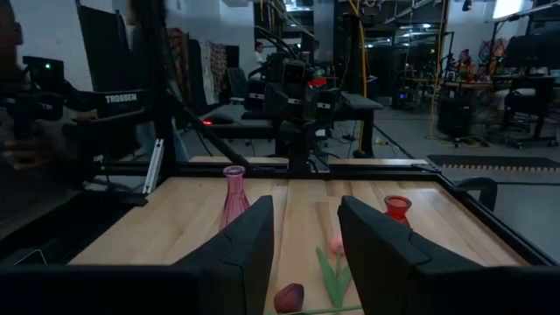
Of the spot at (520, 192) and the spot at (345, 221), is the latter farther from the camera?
no

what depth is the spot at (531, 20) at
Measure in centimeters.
The distance between the camera and the spot at (531, 20) comes out to 400.2 centimetres.

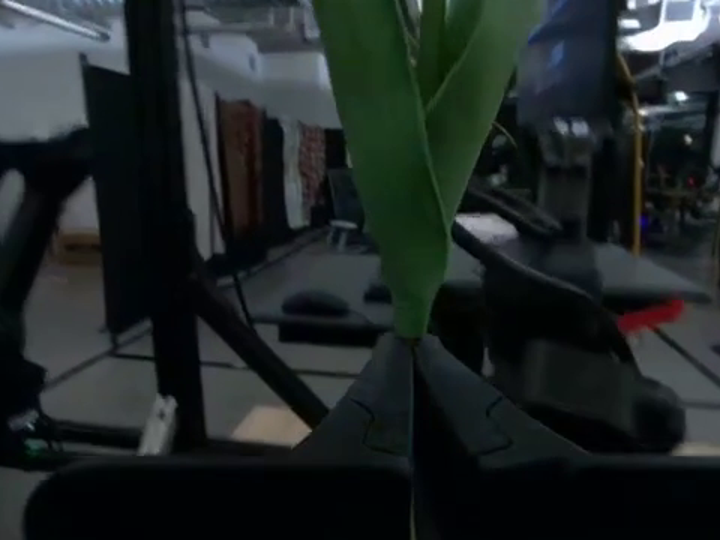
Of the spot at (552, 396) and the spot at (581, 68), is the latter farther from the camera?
yes

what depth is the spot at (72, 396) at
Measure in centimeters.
The distance between the camera and the spot at (72, 396) comes out to 242.7 centimetres.

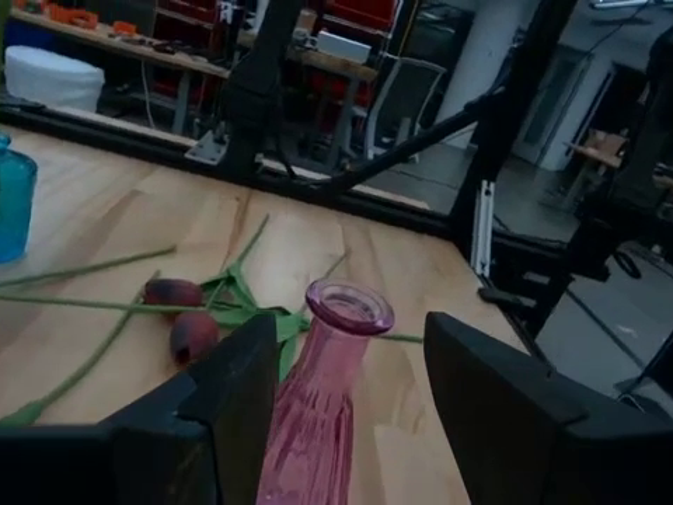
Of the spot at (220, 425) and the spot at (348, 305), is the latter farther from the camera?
yes

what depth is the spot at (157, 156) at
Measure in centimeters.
The distance between the camera and the spot at (157, 156) comes out to 66.6 centimetres.

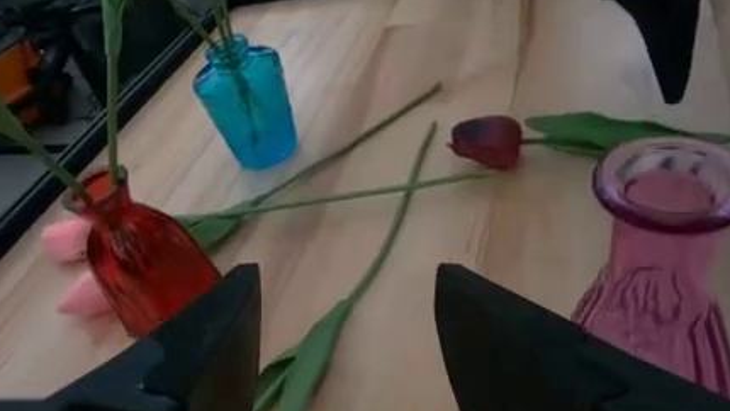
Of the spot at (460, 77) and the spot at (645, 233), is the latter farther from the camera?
no

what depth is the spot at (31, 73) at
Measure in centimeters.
The distance between the camera and the spot at (31, 73) comes out to 245.1 centimetres.

